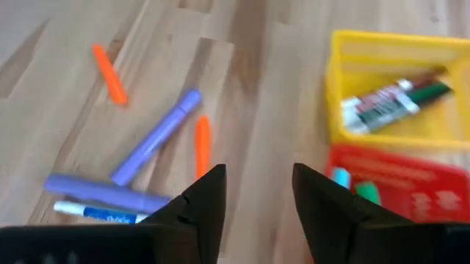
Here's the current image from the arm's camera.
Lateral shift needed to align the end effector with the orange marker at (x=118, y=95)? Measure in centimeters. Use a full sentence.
I need to move sideways to line up with the orange marker at (x=118, y=95), and the move is 14.2 cm left.
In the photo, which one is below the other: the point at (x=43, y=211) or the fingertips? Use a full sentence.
In the photo, the point at (x=43, y=211) is below the fingertips.
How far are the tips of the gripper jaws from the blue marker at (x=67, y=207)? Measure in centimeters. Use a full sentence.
The blue marker at (x=67, y=207) is located 20.4 cm from the end effector's fingertips.
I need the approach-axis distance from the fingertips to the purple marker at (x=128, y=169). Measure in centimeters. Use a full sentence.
Depth-wise, along the approach, the purple marker at (x=128, y=169) lies in front of the fingers by 9.8 cm.
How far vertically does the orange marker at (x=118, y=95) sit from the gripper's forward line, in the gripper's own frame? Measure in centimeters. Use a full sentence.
The tool-frame vertical offset from the gripper line to the orange marker at (x=118, y=95) comes out to 0.2 cm up.
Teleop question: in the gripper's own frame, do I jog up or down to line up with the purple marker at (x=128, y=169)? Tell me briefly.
Shift down.
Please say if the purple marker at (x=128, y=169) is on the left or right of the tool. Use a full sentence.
The side of the gripper that the purple marker at (x=128, y=169) is on is the left.
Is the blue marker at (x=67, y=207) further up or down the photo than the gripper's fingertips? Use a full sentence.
In the photo, the blue marker at (x=67, y=207) appears further down.
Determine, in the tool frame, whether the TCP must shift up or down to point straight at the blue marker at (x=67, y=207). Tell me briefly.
The gripper should go down.
